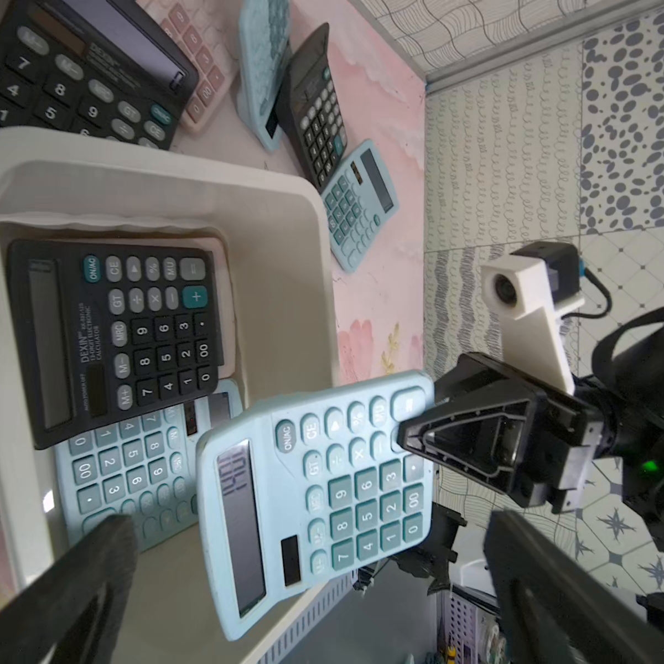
[request] you're the gripper. is the teal calculator @ (271, 37) less than 300 millimetres from your fingertips? Return JSON.
[reply] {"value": false}
[request] Which way and how far, on each of its three axes, should the hand travel to reach the outer black calculator @ (309, 109) in mm? Return JSON. Use signs: + is right and down and forward.
[reply] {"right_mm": -2, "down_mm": -101, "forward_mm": 434}
[request] How far apart are the jaw tips and the light blue calculator @ (312, 494) in mm? Return JSON.
[reply] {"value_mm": 119}
